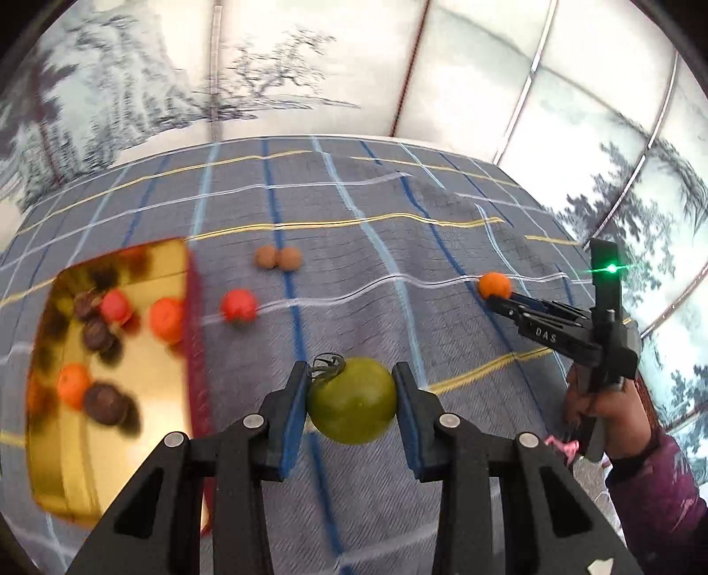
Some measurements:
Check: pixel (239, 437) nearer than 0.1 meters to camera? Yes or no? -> Yes.
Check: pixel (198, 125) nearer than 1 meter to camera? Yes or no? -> Yes.
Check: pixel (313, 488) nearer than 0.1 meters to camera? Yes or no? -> No.
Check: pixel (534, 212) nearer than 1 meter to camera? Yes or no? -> Yes.
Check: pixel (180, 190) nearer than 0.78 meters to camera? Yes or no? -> Yes.
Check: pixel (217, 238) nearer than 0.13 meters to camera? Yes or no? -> No.
